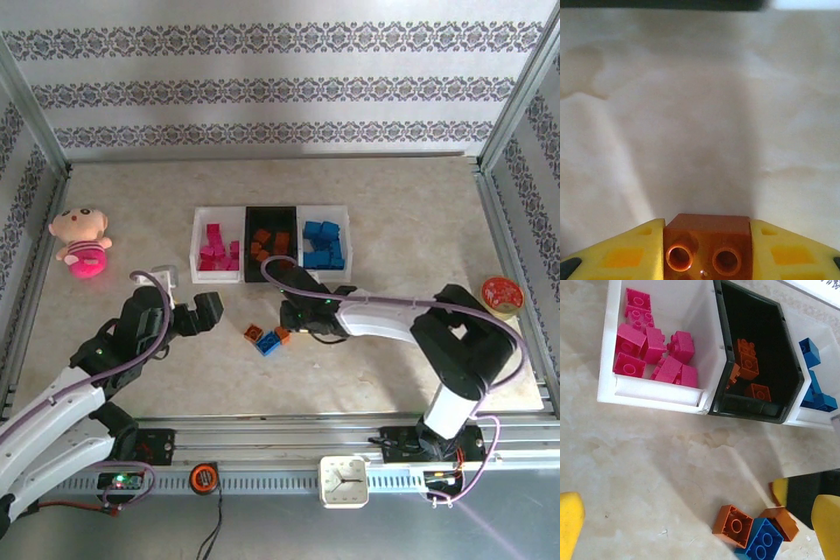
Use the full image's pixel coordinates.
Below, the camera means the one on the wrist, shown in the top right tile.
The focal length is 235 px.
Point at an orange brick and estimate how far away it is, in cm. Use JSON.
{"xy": [707, 235], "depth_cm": 7.8}
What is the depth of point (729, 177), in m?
0.10
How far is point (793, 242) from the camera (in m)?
0.07
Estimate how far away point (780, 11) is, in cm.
9.3
